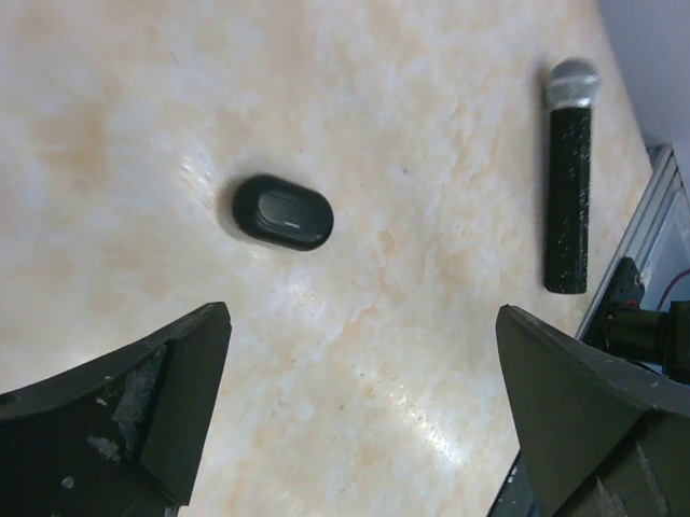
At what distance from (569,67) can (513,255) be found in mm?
187

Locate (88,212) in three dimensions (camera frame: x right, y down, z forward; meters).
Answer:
(-0.131, -0.023, 0.240)

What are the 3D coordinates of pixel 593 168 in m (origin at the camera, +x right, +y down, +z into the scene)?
(0.292, -0.106, 0.536)

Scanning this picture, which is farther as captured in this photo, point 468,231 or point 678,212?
point 678,212

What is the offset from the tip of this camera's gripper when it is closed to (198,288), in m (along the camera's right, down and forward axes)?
(-0.090, -0.002, 0.125)

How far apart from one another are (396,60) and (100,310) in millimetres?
269

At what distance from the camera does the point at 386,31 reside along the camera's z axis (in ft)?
1.149

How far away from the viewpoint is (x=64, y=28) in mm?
232

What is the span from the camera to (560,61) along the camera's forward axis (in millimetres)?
487

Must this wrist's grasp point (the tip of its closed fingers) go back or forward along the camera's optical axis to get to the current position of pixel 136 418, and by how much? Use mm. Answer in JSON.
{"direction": "back", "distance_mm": 57}

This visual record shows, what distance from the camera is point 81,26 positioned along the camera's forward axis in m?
0.236

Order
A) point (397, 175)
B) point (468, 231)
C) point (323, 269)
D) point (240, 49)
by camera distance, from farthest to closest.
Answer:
1. point (468, 231)
2. point (397, 175)
3. point (323, 269)
4. point (240, 49)

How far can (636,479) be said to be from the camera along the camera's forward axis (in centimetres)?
7.1

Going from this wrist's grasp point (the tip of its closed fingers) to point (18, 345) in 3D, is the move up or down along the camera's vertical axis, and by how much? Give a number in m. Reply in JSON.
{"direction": "down", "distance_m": 0.022}

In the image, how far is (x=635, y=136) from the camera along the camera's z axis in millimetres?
600

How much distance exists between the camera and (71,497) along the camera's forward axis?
0.073 metres

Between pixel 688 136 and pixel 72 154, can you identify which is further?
pixel 688 136

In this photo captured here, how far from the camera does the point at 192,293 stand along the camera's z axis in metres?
0.272

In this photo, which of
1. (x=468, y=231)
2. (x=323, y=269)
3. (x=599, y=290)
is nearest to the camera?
(x=323, y=269)

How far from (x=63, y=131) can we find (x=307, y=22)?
0.553 ft

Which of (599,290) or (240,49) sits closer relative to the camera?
(240,49)

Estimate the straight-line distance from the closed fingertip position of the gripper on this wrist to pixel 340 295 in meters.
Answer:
0.183

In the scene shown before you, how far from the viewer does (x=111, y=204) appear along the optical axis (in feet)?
0.808

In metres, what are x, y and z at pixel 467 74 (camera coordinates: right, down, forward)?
(0.107, -0.161, 0.404)

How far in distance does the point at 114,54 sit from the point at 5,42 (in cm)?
4.6

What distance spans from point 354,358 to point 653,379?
26.4 cm

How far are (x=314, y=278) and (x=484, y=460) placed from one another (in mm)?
260
